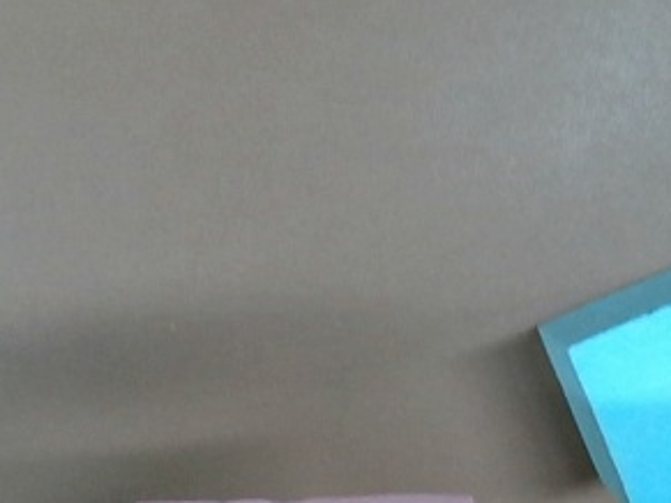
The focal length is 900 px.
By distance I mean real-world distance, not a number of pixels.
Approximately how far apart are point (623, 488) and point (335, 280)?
121 millimetres

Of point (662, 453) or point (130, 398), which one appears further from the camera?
point (130, 398)

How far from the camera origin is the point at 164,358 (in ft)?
1.063

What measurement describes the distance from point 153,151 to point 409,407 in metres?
0.129

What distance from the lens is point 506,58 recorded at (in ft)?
1.027

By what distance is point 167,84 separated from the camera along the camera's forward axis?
0.320 m

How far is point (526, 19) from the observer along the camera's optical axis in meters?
0.312

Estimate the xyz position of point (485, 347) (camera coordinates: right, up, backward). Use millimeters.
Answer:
(54, -35, -317)

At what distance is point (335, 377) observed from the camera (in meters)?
0.321

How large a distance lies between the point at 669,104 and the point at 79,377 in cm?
23.1

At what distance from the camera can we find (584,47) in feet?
1.022

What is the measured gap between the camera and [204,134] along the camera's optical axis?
0.320 meters

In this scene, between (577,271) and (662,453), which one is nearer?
(662,453)

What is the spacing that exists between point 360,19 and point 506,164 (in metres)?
0.071

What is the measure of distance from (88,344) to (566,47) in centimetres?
19.9

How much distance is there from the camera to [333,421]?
12.66 inches

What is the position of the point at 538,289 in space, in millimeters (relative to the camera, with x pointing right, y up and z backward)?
(72, -14, -315)

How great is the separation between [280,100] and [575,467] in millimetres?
169

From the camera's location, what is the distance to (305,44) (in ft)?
1.039

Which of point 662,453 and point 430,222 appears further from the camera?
point 430,222

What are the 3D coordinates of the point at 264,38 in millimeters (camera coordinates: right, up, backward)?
(-25, 73, -317)
